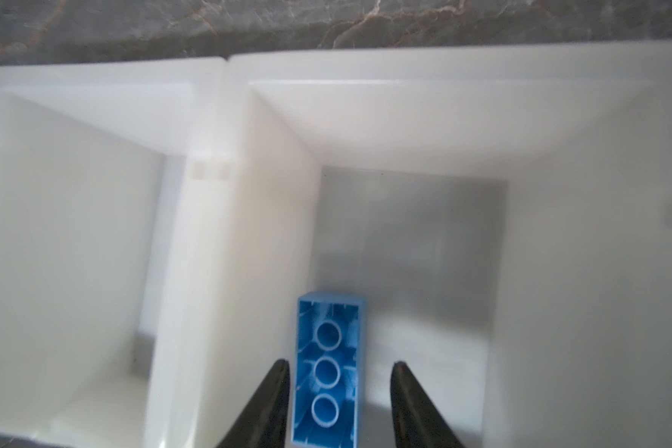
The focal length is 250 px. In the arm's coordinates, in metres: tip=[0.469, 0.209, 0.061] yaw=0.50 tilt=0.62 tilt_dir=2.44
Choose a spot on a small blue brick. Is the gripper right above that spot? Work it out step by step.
Small blue brick: pixel (330, 352)
Where the gripper would land: (353, 347)
Offset right in the image ≈ -0.011 m
Offset up in the image ≈ -0.003 m
Image right, in the arm's axes = (cos(yaw), sin(yaw)) = (cos(0.50), sin(0.50)) = (0.878, 0.479)
Image up, in the arm's axes = (-sin(yaw), cos(yaw)) = (-0.479, 0.878)
Move = offset right * image right + offset up * image up = -0.011 * (0.878, 0.479) + (-0.003) * (-0.479, 0.878) = (-0.008, -0.008) m
New position = tip + move = (0.469, 0.209) + (-0.008, -0.008) = (0.461, 0.201) m
Distance to move = sqrt((-0.008)^2 + (-0.008)^2) = 0.011 m
Lined up (within 0.02 m)? 0.011 < 0.02, so yes
